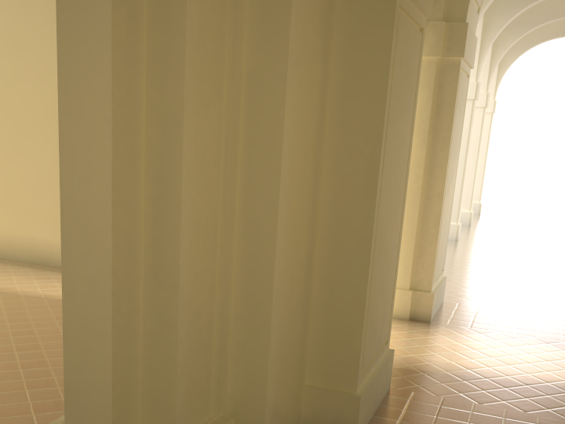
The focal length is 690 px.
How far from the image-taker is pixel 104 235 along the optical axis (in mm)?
3889

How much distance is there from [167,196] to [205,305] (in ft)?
2.72

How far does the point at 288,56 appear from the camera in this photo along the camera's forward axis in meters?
4.61

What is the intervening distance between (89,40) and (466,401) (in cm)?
503

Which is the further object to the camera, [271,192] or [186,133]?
[271,192]

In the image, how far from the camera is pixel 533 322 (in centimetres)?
1026

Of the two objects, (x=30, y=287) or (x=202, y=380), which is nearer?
(x=202, y=380)

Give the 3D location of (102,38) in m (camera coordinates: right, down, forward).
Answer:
(-0.95, -0.90, 3.78)

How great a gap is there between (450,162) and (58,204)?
6.54 m

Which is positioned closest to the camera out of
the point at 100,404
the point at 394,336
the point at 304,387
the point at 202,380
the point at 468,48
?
the point at 100,404

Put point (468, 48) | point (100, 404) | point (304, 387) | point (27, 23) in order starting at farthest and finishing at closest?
point (27, 23), point (468, 48), point (304, 387), point (100, 404)

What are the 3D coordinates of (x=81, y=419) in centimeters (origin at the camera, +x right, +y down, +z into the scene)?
(-125, 128, 408)

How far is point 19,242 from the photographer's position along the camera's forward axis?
40.3 feet

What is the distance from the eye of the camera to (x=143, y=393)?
4314 mm

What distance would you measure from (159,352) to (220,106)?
1606 mm

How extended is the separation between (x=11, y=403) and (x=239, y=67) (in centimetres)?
368

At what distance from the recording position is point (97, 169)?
152 inches

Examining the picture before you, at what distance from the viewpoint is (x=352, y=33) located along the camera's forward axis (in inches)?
215

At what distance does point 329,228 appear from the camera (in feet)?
18.5

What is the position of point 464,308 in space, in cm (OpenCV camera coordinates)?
(285, 152, 1083)

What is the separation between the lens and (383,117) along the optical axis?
543cm

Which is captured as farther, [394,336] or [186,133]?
[394,336]

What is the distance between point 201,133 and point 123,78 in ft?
1.96
